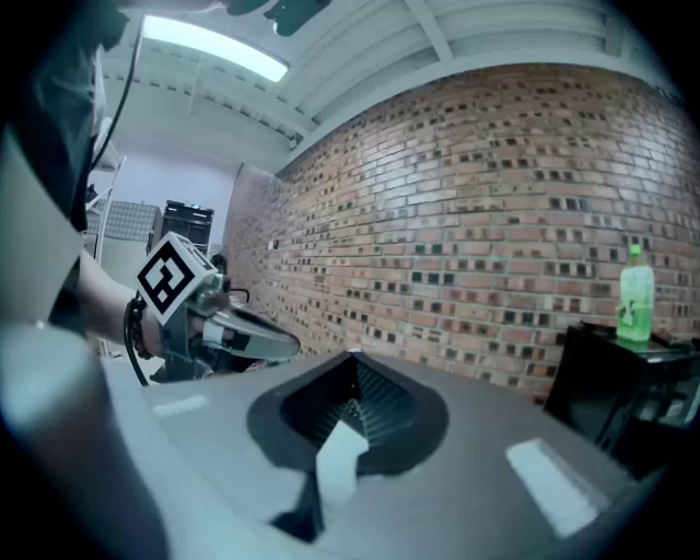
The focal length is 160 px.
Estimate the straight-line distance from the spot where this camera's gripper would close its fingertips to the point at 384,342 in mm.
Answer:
740

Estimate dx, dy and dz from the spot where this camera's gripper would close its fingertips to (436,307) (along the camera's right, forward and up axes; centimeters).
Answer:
(35.8, 52.4, -8.5)

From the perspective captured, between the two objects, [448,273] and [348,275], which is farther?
[348,275]

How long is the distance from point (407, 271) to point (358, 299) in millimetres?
314

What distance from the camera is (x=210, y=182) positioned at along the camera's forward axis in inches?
140.38

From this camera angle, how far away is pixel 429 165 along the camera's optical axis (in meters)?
0.680

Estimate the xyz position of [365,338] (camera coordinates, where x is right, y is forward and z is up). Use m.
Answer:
(0.075, 0.846, -0.342)

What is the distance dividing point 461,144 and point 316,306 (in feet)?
4.162

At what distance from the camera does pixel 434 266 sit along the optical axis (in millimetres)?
651

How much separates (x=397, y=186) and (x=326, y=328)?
0.954 m

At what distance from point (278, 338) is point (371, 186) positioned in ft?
3.195

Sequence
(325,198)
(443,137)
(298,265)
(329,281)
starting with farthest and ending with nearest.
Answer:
(298,265), (325,198), (329,281), (443,137)

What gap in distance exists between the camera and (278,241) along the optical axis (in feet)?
5.468

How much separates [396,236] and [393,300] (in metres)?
0.308

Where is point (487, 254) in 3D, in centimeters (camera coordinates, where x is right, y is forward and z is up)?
(50.9, 51.7, 7.6)

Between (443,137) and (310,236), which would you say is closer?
(443,137)

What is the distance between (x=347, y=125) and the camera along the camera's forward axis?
1.131m

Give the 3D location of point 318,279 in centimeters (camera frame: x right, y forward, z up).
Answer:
(-23.2, 114.5, -3.4)

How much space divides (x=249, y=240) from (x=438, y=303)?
2834 mm

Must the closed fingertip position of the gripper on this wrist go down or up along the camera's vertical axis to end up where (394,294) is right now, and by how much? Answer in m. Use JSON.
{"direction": "down", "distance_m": 0.043}

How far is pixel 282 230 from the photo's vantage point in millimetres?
1627

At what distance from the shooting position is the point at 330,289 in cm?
105.6

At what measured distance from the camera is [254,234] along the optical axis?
7.609 feet

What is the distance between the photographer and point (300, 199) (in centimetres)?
145.7

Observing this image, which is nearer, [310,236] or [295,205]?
[310,236]

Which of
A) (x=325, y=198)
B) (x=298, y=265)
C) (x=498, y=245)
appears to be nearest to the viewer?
(x=498, y=245)

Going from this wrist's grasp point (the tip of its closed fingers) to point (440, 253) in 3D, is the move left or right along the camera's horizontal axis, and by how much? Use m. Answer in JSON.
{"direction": "right", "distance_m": 0.376}
